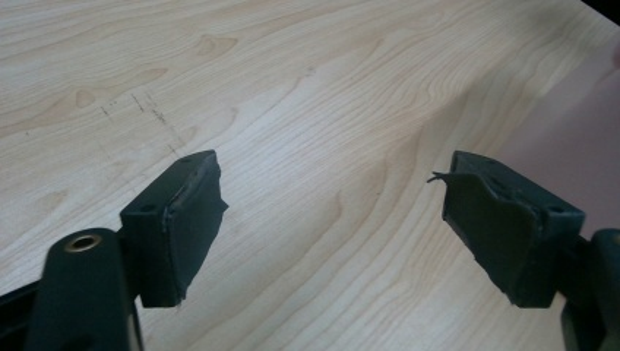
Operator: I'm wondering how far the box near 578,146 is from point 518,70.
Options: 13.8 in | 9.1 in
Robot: 9.1 in
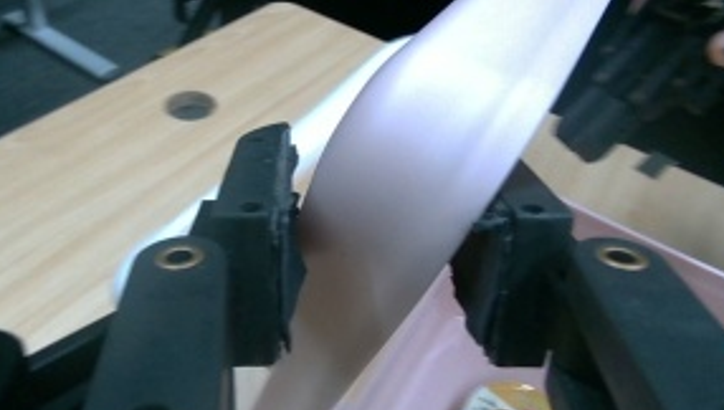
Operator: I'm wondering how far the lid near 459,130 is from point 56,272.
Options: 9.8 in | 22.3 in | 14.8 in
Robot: 14.8 in
